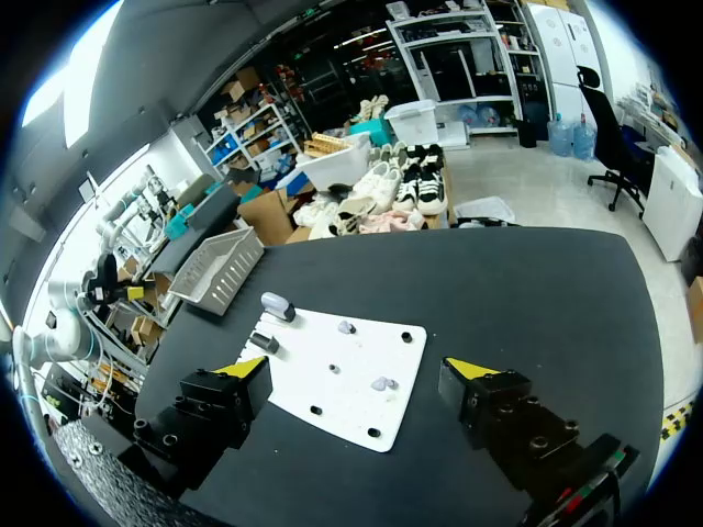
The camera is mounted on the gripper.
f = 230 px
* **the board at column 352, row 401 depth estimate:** 24.6cm
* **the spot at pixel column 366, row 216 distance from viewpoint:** 85.6cm
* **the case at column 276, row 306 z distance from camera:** 34.2cm
